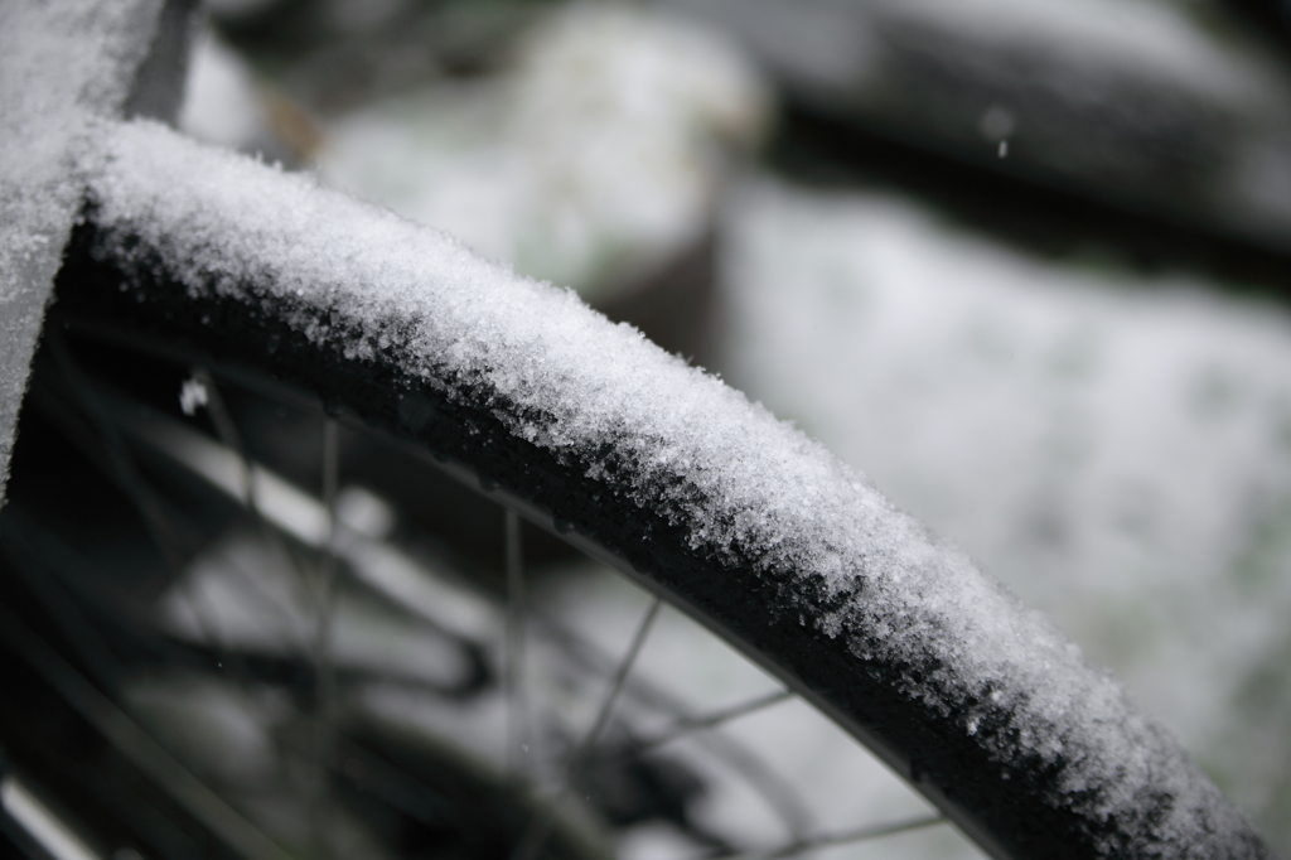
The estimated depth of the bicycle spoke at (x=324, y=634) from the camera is 14 inches.
